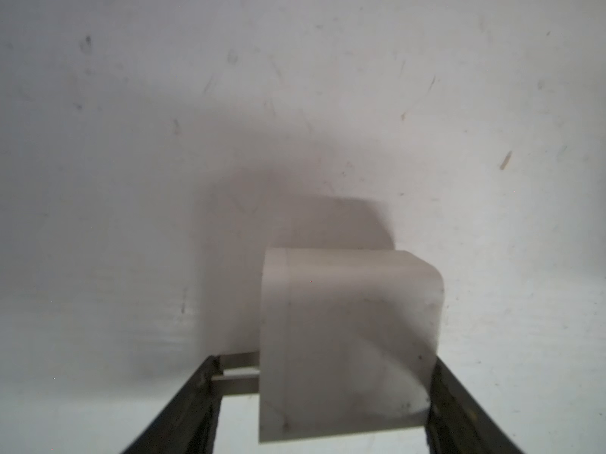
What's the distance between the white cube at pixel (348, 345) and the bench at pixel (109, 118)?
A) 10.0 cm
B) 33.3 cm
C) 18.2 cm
A
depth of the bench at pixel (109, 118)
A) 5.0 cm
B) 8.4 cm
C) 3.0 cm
B
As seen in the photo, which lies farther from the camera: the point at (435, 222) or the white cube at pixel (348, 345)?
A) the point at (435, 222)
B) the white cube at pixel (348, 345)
A
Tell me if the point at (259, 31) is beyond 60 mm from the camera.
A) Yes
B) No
A
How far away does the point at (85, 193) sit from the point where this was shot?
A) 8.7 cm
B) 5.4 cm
A
